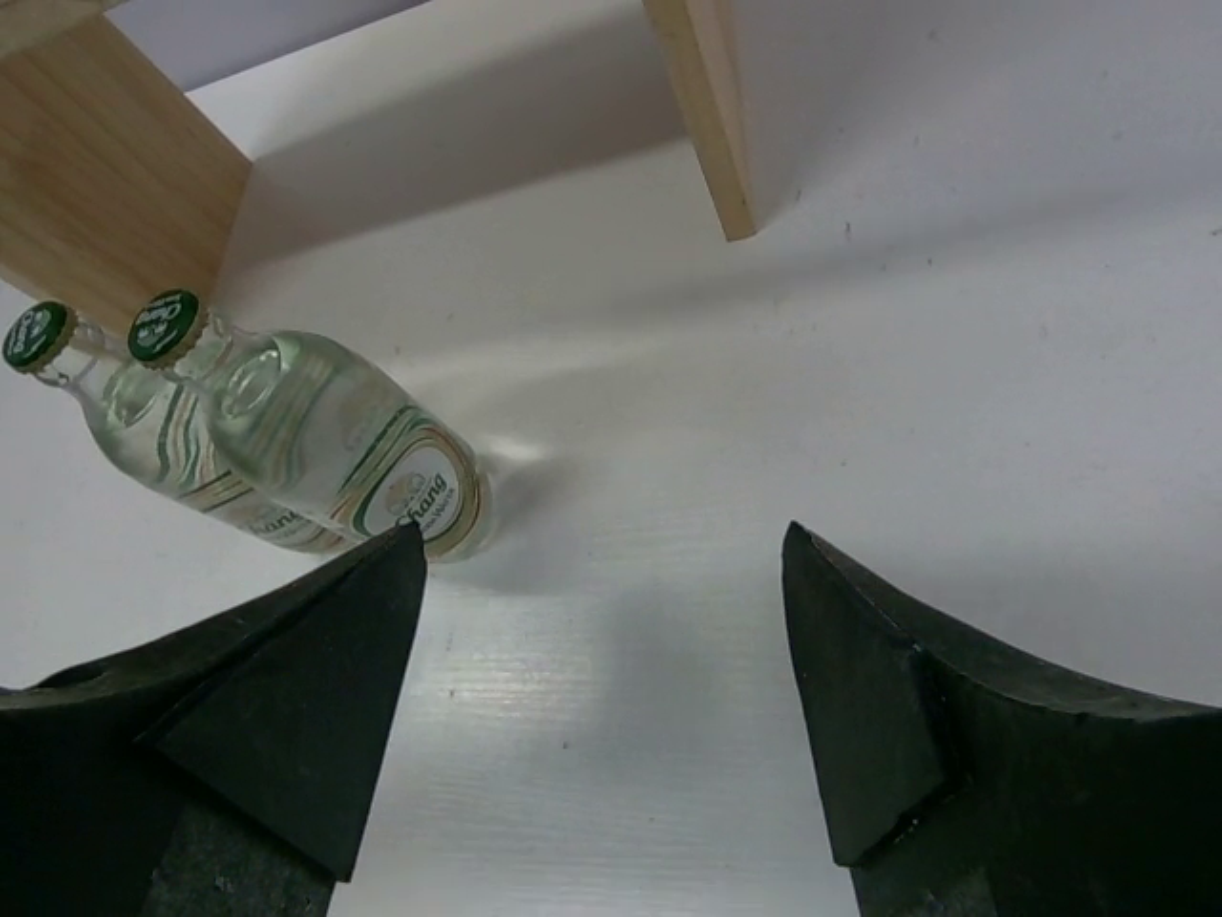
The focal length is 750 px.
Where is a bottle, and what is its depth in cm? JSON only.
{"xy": [146, 421], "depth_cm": 28.2}
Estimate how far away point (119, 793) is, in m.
0.06
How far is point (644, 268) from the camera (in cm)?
39.8
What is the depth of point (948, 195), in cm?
35.1
